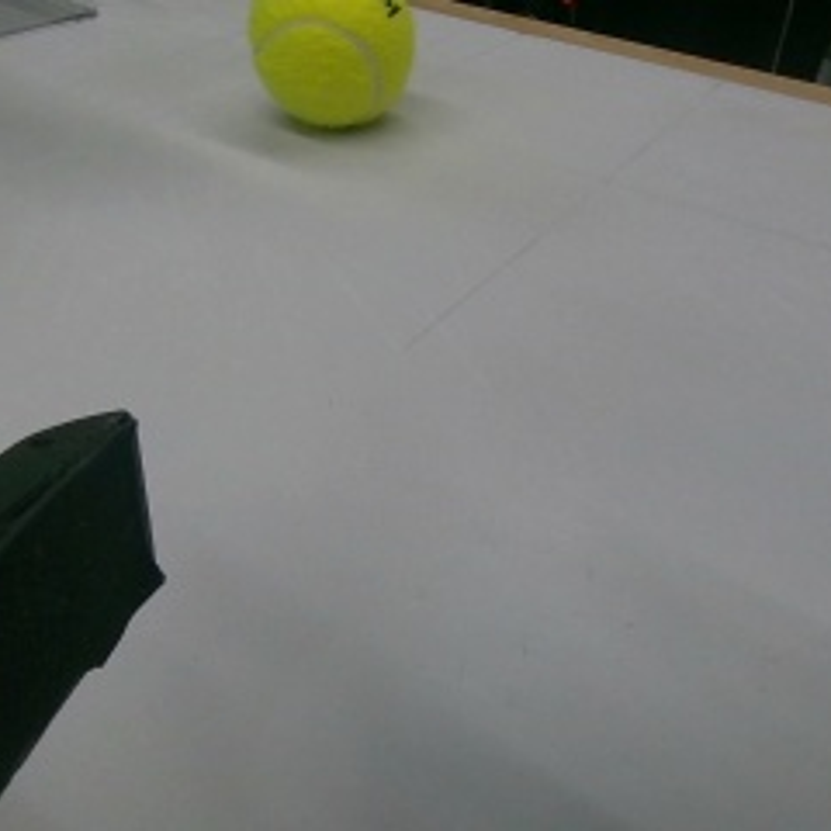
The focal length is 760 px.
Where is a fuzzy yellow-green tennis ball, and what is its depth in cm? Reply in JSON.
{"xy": [334, 43], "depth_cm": 27.7}
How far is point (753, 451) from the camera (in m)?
0.187
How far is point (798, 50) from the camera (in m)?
1.429
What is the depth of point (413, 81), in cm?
36.6
